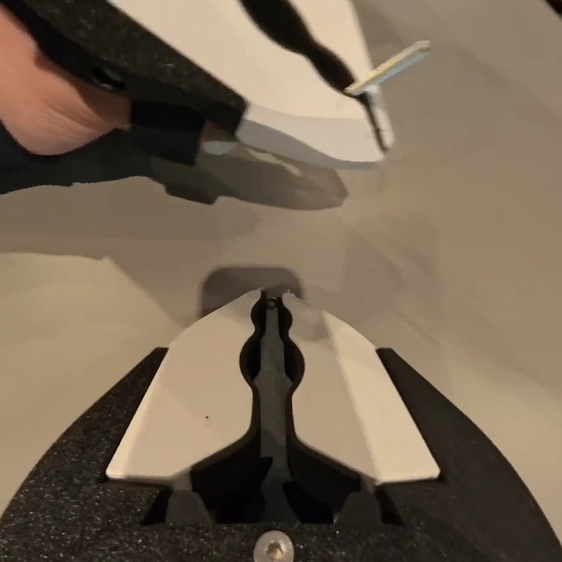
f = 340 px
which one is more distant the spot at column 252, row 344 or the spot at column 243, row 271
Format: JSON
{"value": "spot at column 243, row 271"}
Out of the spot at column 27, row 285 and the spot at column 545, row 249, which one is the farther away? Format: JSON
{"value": "spot at column 545, row 249"}
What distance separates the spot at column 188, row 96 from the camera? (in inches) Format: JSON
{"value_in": 3.9}
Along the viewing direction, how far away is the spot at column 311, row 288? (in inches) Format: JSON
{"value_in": 6.6}
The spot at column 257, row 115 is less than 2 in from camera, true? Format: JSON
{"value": false}
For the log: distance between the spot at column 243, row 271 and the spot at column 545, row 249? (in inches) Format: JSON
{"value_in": 6.9}
